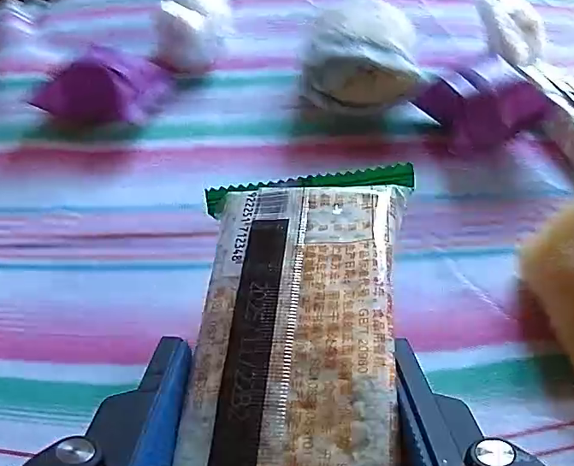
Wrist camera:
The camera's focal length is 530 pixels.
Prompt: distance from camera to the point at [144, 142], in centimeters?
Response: 23.4 cm

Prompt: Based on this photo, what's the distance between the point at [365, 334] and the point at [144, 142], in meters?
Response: 0.162 m

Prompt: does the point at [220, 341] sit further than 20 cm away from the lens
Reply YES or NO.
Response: NO

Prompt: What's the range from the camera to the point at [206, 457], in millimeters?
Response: 96 mm

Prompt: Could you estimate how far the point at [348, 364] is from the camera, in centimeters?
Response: 10.6 cm

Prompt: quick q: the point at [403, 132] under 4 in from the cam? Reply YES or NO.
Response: NO

